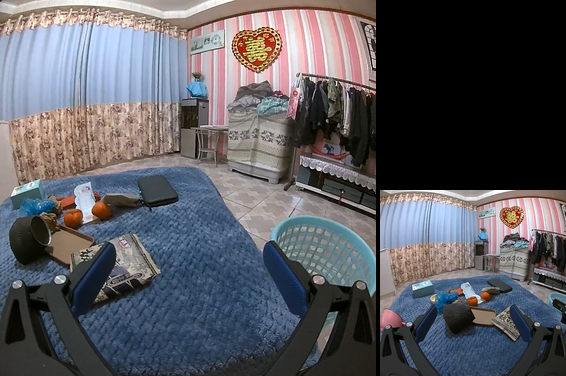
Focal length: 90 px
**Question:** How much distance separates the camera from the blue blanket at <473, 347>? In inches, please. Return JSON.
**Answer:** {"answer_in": 6.7}

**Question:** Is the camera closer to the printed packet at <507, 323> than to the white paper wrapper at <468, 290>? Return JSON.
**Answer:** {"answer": true}

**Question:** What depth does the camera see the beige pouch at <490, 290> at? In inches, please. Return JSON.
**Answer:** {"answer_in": 14.7}

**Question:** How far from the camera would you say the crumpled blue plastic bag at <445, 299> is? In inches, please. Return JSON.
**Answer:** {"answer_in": 11.6}

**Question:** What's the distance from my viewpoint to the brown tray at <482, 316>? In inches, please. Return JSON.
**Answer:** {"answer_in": 10.8}

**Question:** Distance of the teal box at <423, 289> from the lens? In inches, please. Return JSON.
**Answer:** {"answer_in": 14.7}

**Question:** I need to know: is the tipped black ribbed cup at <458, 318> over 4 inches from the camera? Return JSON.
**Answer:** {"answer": true}

